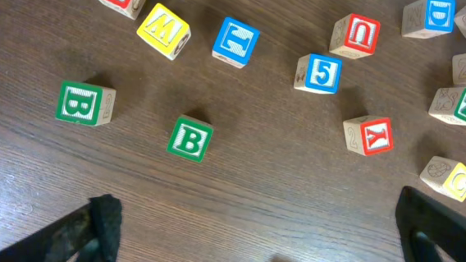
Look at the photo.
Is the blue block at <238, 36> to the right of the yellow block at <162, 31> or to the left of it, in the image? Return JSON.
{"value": "right"}
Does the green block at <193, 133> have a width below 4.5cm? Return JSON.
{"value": true}
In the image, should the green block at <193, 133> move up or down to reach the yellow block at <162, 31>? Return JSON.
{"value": "up"}
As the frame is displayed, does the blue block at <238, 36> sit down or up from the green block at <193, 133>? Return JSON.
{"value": "up"}
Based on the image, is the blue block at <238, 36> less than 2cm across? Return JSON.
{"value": false}
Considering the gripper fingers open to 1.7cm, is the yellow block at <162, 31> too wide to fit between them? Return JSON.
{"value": true}
